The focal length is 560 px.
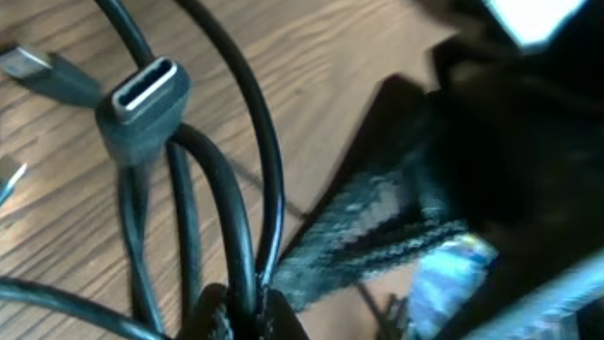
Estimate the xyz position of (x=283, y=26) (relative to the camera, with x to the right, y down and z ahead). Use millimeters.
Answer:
(-11, -87, 334)

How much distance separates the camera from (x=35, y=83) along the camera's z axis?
169 mm

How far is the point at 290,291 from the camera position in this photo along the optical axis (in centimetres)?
17.7

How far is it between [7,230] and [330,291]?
0.341 feet

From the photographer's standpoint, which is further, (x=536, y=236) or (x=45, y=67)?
(x=45, y=67)

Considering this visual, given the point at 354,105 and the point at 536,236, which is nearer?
the point at 536,236

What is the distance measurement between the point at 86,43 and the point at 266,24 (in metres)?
0.143

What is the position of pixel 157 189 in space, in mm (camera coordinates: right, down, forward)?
(-63, 8, 238)

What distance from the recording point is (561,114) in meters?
0.148

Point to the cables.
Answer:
(129, 150)

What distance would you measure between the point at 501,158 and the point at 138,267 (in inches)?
5.63

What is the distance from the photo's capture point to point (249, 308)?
0.284 ft

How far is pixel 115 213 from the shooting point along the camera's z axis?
8.49 inches

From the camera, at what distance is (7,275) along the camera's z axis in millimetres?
172

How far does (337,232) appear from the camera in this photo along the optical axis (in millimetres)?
177

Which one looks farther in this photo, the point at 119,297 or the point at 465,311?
the point at 119,297

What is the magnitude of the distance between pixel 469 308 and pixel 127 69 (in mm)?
150

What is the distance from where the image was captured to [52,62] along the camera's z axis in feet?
0.563
